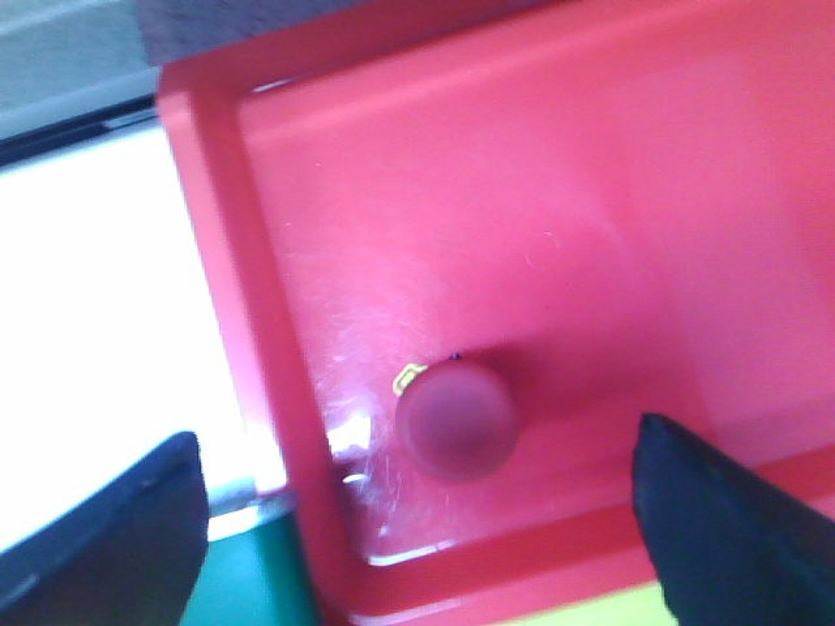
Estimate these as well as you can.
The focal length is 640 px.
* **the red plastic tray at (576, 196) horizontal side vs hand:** Right
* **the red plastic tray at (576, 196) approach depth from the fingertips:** 17.6 cm
